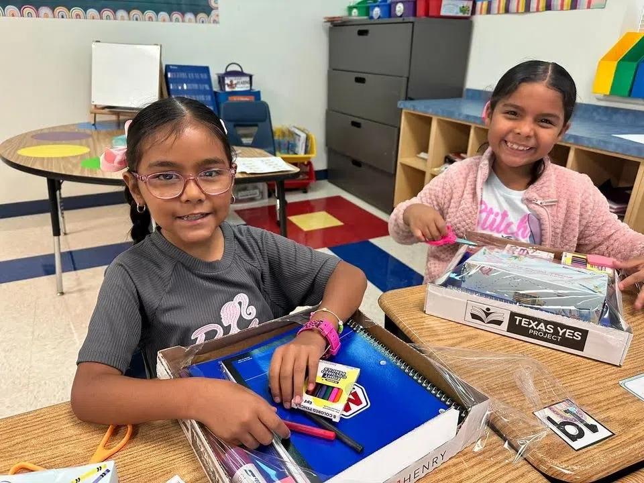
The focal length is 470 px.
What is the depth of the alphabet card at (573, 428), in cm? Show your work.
Edge pixels: (533, 413), (613, 434)
Physical size across the view ≈ 11.2 cm
Apparent size = sqrt((613 - 533)^2 + (434 - 413)^2) = 83 px
Depth = focal length * physical size / apparent size = 470 * 11.2 / 83 = 63.4 cm
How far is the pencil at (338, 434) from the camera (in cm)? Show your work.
Edge pixels: (305, 411), (362, 452)
Physical size across the view ≈ 8.1 cm
Apparent size = sqrt((362 - 305)^2 + (452 - 411)^2) = 70 px
Depth = focal length * physical size / apparent size = 470 * 8.1 / 70 = 54.4 cm
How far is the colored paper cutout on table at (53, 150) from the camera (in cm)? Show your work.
Edge pixels: (18, 152), (90, 150)
Physical size across the view ≈ 31.8 cm
Apparent size = sqrt((90 - 18)^2 + (152 - 150)^2) = 72 px
Depth = focal length * physical size / apparent size = 470 * 31.8 / 72 = 207.6 cm
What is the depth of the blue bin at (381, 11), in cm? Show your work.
Edge pixels: (368, 9), (390, 9)
Physical size across the view ≈ 14.8 cm
Apparent size = 390 - 368 = 22 px
Depth = focal length * physical size / apparent size = 470 * 14.8 / 22 = 316.2 cm
